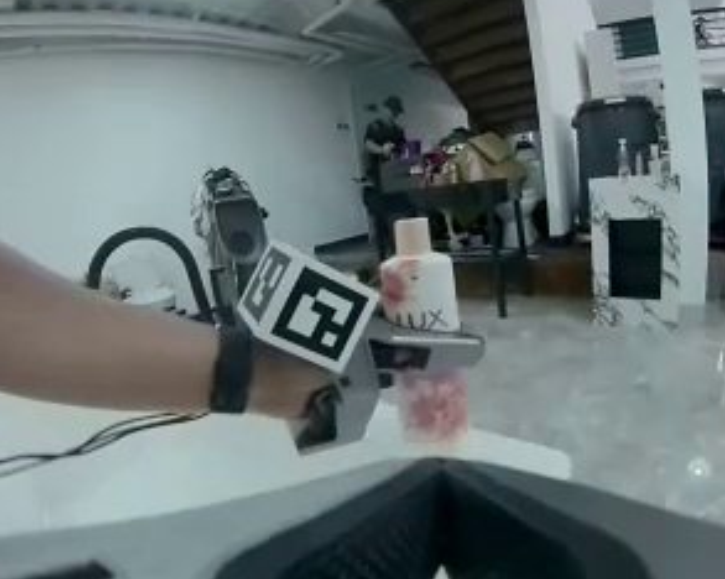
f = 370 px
<question>What depth would a depth sensor at the camera report for the spot at x=137, y=214, in feet? Just the number.</question>
<answer>10.3</answer>
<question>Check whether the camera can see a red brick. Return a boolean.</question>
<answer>False</answer>
<question>What's the distance to the spot at x=290, y=100 from the camera position, in feet? Just the number.</question>
<answer>13.3</answer>
<question>Which is nearer to us in this shot, the spot at x=152, y=263 or the bottle at x=419, y=288?</question>
<answer>bottle at x=419, y=288</answer>
